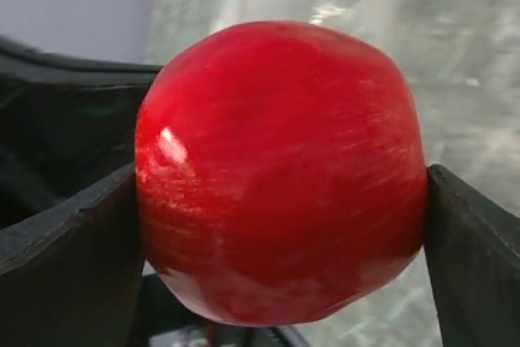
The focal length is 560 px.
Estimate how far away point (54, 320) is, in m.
0.091
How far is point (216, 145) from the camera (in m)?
0.116
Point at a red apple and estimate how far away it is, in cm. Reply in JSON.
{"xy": [281, 155], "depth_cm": 11.4}
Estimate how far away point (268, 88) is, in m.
0.119
